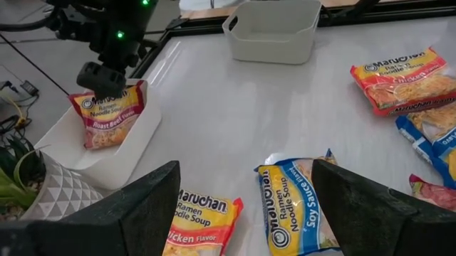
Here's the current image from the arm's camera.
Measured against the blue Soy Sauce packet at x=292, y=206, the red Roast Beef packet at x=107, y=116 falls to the left in the image.
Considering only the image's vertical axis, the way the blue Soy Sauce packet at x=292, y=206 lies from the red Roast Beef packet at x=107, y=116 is down.
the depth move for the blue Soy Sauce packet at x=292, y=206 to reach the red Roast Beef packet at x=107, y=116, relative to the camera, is farther
